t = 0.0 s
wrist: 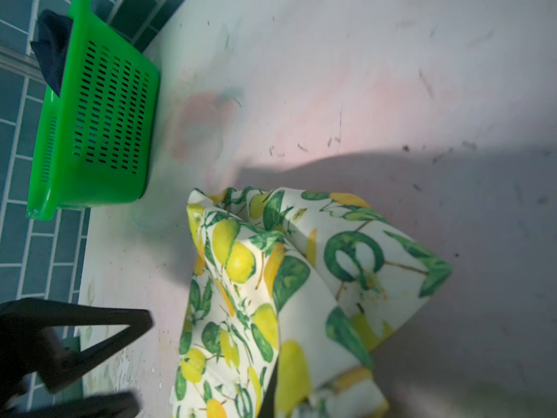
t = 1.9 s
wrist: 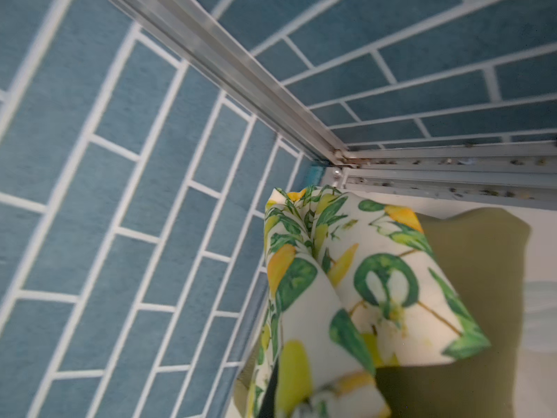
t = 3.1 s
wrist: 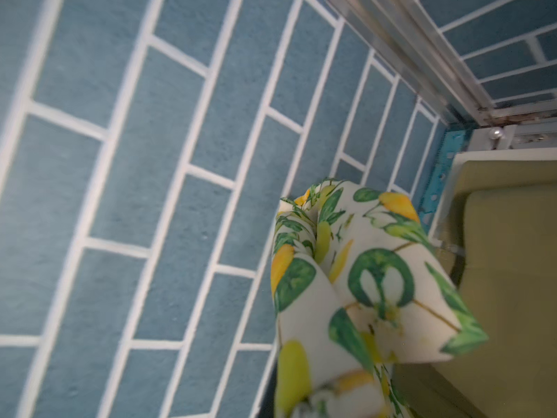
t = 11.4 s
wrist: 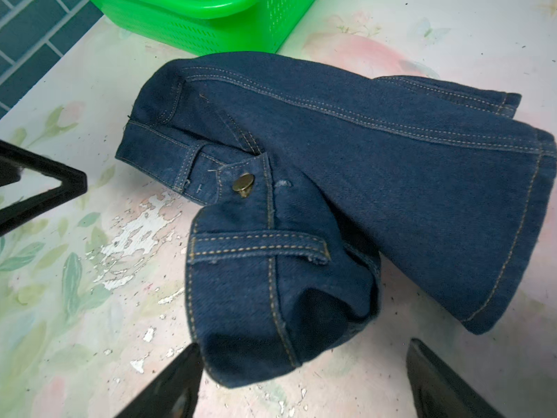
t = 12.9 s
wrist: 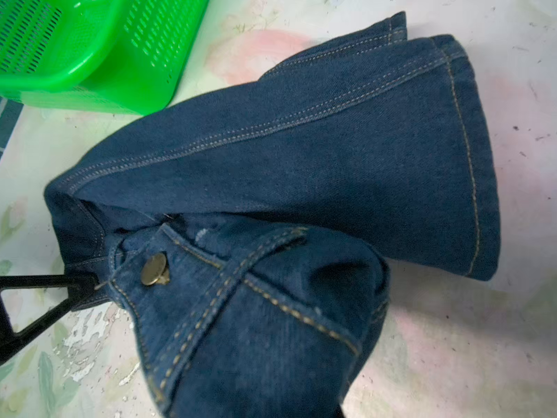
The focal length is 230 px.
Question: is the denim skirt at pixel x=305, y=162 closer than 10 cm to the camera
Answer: no

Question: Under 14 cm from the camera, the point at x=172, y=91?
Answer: no

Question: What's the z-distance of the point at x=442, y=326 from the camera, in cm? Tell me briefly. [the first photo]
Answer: It's 9.3 cm away.

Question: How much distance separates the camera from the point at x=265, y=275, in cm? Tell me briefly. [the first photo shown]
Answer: Close to 9.9 cm.

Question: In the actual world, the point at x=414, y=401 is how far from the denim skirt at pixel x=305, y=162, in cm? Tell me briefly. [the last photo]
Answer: Looks like 16.9 cm.

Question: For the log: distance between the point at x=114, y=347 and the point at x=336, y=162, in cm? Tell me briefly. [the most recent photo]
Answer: Best guess: 28.1 cm.

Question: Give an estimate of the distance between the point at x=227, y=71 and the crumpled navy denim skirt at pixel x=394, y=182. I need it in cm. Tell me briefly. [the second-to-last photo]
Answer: Somewhere around 17.6 cm.

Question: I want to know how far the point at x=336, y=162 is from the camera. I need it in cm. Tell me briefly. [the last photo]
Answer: Estimated at 16.0 cm.

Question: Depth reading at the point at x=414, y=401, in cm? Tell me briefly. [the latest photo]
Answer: Its depth is about 14.9 cm.

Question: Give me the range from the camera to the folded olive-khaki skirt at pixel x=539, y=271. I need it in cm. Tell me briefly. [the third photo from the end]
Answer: Somewhere near 15.1 cm.

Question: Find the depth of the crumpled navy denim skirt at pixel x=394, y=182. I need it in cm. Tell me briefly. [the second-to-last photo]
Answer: It's 16.2 cm away.

